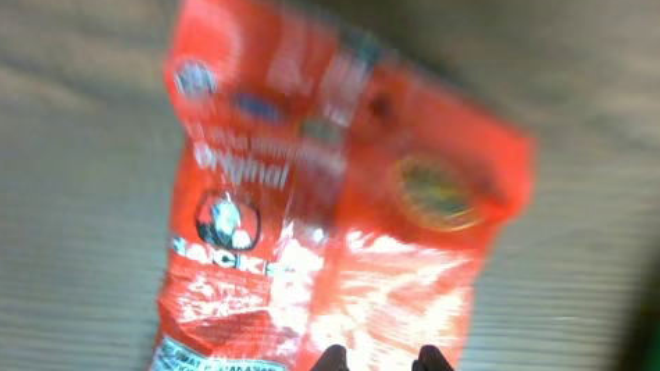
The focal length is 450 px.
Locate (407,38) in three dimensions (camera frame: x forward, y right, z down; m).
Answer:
(0.149, 0.026, -0.048)

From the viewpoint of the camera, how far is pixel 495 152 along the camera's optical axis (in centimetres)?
15.0

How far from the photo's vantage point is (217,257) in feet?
0.470

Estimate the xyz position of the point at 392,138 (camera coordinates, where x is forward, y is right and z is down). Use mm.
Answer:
(142, 20, -15)

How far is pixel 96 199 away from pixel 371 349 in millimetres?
107

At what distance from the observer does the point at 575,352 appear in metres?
0.169

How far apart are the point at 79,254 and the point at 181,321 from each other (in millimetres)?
48

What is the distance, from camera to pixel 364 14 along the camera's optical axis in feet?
0.486

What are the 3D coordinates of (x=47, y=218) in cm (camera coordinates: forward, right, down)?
(16.4, -9.6, 1.2)

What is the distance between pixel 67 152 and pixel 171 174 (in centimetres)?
3.4

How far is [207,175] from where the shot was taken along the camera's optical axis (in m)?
0.142

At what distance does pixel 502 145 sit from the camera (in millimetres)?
151

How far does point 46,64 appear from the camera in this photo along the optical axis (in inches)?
6.06

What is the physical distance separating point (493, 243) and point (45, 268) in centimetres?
16.0

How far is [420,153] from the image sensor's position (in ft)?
0.469

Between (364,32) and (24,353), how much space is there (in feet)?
0.550

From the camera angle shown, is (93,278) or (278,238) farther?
(93,278)

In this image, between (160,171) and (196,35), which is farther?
(160,171)

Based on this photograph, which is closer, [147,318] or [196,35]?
[196,35]

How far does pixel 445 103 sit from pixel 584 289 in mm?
92

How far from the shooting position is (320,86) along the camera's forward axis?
0.139 metres
